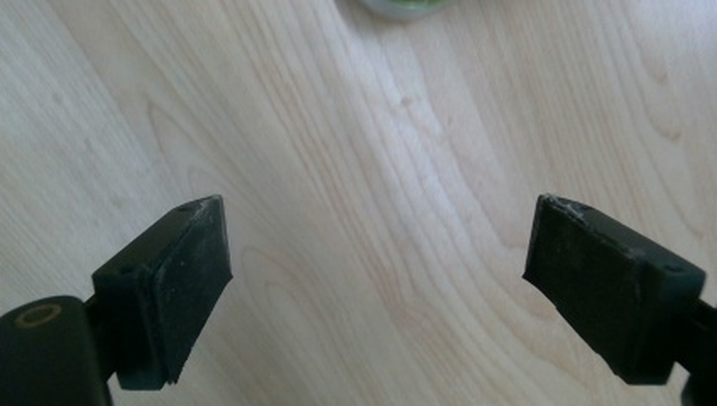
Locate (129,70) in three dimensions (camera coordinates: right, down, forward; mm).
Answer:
(-94, -55, 151)

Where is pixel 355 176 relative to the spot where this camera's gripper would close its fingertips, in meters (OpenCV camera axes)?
(-0.010, -0.018, 0.057)

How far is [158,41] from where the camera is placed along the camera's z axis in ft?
0.487

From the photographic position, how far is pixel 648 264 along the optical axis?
6.0 centimetres

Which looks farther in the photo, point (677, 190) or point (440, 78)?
point (677, 190)

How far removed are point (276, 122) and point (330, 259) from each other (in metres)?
0.068

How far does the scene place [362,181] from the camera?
0.170 metres

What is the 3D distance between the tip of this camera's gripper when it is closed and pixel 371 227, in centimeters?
6.3

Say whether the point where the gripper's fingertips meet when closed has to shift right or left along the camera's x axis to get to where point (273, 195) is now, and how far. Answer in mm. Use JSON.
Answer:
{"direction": "left", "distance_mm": 47}

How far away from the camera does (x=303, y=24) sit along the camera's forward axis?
0.500ft

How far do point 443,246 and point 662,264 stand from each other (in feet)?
0.402

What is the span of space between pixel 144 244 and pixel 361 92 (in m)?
0.117

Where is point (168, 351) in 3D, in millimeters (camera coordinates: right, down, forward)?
(-32, 25, 62)

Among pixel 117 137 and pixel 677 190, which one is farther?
pixel 677 190

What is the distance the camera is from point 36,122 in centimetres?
15.2

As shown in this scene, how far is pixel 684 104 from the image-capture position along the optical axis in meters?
0.179

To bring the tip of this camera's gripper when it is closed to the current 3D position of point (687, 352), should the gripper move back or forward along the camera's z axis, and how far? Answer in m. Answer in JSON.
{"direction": "back", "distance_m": 0.055}

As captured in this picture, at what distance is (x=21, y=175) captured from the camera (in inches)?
6.12

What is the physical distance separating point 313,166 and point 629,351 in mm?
130

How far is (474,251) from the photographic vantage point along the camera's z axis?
0.602 ft

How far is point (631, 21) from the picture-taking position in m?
0.169

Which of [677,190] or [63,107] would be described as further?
[677,190]

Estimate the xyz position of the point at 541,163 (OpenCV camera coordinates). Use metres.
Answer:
(0.089, -0.019, 0.177)

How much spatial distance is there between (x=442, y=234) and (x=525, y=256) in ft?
0.153
